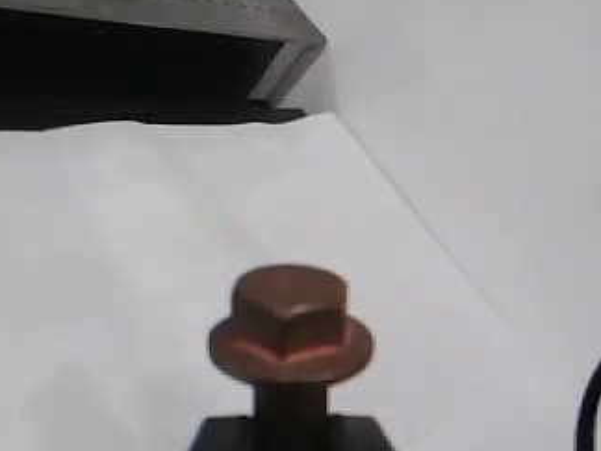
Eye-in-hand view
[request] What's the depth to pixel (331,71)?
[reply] 0.911 meters
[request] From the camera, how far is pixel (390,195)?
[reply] 0.878 meters
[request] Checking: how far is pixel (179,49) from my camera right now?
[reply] 0.738 meters
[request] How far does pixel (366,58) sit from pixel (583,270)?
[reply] 0.284 meters
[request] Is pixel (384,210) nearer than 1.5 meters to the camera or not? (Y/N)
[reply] Y
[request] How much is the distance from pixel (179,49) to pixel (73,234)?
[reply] 0.242 meters
